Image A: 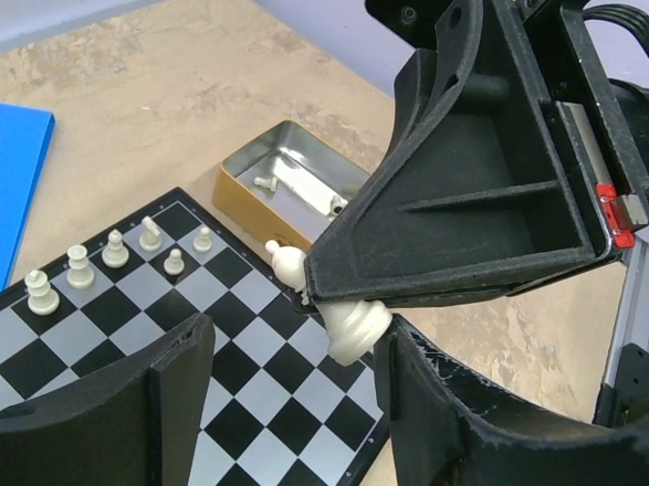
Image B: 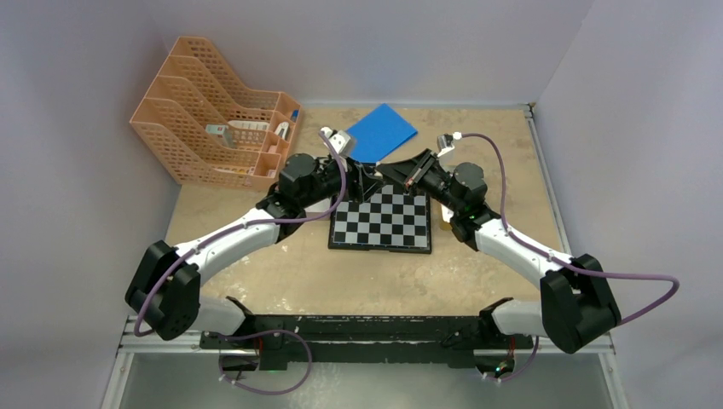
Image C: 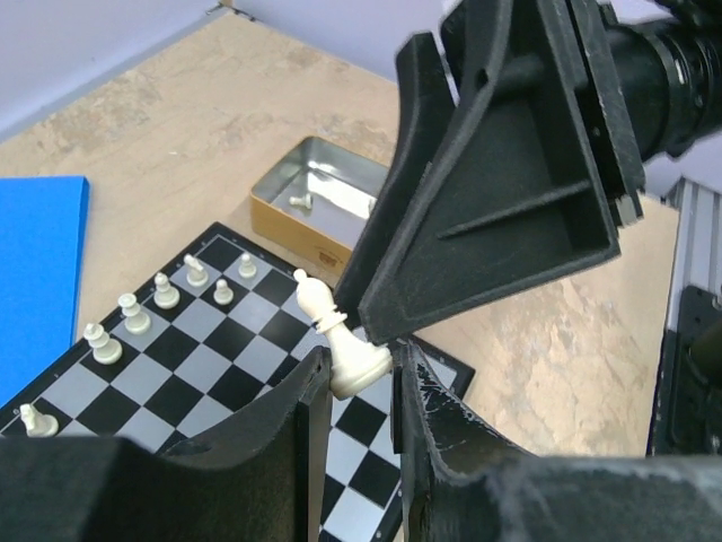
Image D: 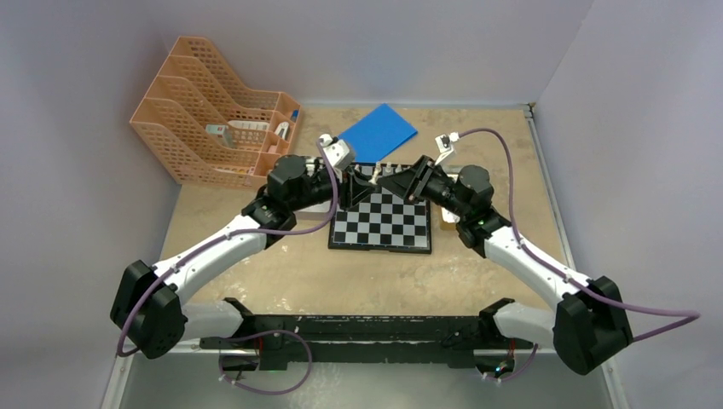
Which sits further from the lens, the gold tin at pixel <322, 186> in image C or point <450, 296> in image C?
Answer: The gold tin at pixel <322, 186> in image C
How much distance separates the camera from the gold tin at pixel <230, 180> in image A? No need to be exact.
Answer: About 426 mm
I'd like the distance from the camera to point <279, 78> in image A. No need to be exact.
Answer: About 615 mm
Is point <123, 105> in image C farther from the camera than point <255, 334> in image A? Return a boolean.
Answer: True
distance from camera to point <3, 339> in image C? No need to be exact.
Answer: About 399 mm
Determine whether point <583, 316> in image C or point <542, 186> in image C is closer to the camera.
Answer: Point <542, 186> in image C
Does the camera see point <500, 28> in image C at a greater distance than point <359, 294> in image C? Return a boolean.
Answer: False
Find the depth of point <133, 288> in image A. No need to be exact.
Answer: About 371 mm
